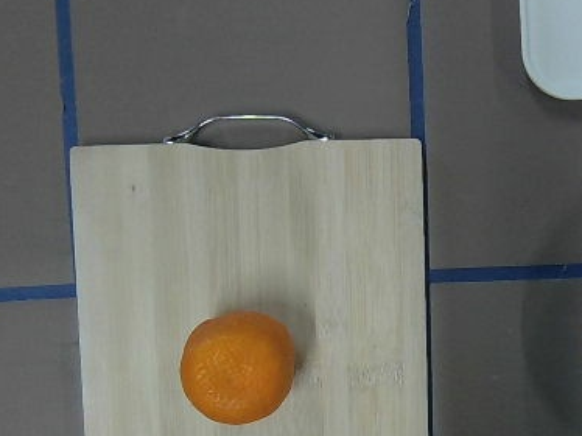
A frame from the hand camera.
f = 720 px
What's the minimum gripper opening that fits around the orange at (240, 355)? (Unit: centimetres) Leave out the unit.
7.1
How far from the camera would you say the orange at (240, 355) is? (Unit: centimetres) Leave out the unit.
44.9
